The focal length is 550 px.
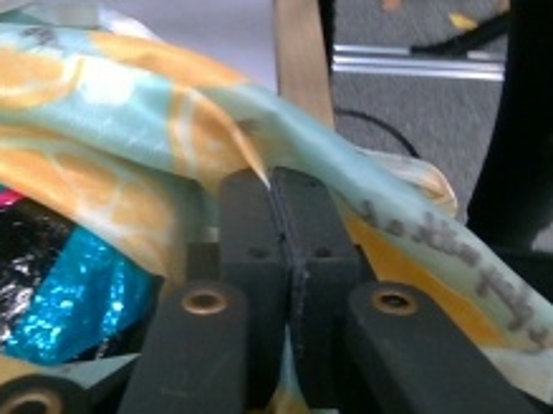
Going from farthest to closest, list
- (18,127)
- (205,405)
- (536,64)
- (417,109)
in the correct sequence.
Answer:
1. (417,109)
2. (536,64)
3. (18,127)
4. (205,405)

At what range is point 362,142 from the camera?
1.179 metres

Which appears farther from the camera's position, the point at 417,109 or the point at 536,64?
the point at 417,109

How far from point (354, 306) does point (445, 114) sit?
1.266 metres

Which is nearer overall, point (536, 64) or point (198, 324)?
point (198, 324)

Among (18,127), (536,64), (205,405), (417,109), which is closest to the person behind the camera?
(205,405)

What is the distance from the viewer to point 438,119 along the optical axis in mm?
1254

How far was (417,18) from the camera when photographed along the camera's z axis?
1437mm

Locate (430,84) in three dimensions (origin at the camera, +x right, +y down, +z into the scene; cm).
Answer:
(35.5, -28.8, 131.2)

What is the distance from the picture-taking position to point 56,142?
0.390 feet

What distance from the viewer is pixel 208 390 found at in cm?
5.7

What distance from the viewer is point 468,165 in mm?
1194

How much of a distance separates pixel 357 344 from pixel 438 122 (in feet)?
4.079

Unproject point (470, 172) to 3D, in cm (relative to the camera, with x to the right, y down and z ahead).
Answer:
(39.8, -7.3, 118.3)

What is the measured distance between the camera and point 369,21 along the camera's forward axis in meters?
1.396

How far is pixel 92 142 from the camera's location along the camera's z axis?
4.58 inches

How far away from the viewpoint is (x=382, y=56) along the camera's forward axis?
132.5 centimetres

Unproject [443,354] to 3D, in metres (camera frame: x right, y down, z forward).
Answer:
(0.018, 0.016, 0.064)

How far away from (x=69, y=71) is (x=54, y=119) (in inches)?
0.71

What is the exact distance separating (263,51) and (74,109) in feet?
0.340

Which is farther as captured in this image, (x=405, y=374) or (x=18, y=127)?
(x=18, y=127)

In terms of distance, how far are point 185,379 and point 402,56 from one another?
1.367m

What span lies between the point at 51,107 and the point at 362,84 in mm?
1208
